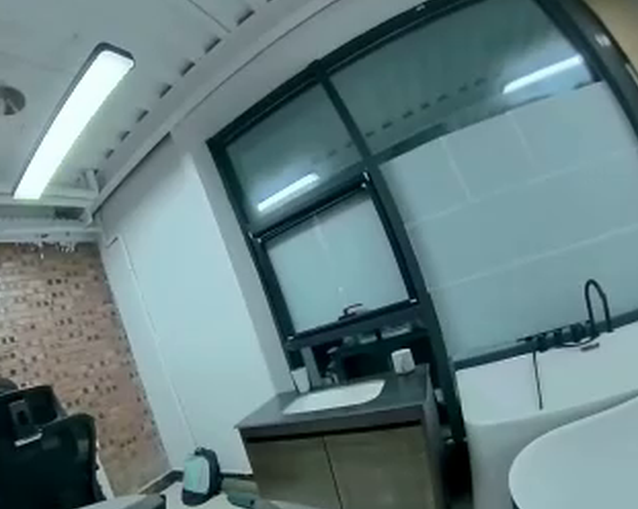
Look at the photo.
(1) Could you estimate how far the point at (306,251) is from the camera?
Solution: Its depth is about 211.8 centimetres.
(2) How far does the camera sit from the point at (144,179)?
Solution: Close to 224.9 centimetres.
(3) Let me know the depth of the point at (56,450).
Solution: Estimated at 61.3 centimetres.
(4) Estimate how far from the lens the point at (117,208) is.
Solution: Maybe 235.9 centimetres.
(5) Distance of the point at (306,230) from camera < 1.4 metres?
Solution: no
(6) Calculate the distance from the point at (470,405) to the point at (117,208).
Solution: About 278.9 centimetres apart.
